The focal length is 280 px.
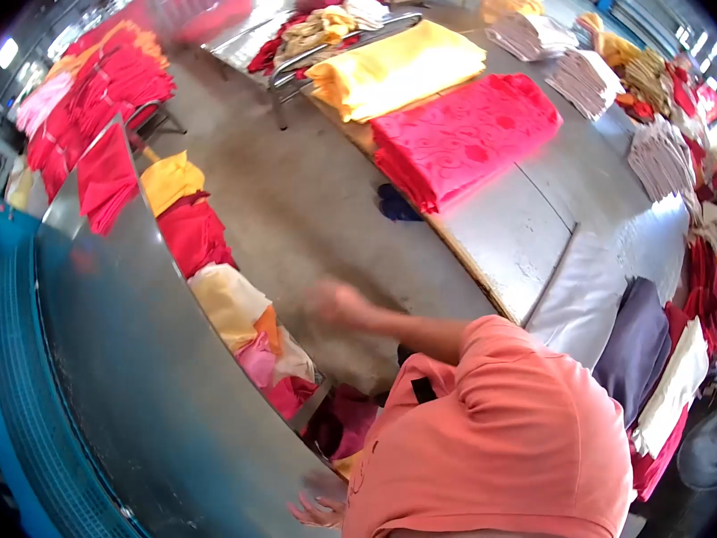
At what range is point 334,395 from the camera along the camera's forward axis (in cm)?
109.9

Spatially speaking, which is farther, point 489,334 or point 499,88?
point 499,88

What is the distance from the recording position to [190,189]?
118.7 centimetres

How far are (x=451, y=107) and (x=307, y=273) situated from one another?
1.01 meters

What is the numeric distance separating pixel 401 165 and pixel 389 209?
742mm

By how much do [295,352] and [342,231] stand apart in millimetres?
644

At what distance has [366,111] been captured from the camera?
70.9cm

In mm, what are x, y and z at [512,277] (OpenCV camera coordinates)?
(414, 22, 661)

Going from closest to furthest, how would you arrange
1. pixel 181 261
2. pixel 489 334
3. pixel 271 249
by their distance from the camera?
pixel 489 334 < pixel 181 261 < pixel 271 249

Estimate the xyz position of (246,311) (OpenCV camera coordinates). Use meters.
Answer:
(-0.450, 0.168, 1.038)

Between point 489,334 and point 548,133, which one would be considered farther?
point 548,133

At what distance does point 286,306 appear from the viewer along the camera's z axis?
137.4 cm

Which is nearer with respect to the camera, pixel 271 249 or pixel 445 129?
pixel 445 129

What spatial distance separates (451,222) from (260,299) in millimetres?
815

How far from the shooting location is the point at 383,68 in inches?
25.71

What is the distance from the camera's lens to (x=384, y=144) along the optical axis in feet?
2.29

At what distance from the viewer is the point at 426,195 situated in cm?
65.7

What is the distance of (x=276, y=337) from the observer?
110.0 centimetres

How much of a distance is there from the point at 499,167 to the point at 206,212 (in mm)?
1251

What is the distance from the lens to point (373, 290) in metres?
1.35

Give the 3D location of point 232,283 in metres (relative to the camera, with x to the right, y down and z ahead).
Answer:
(-0.505, 0.058, 1.031)

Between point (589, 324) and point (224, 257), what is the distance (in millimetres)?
1398

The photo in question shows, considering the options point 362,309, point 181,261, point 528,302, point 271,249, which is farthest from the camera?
point 271,249
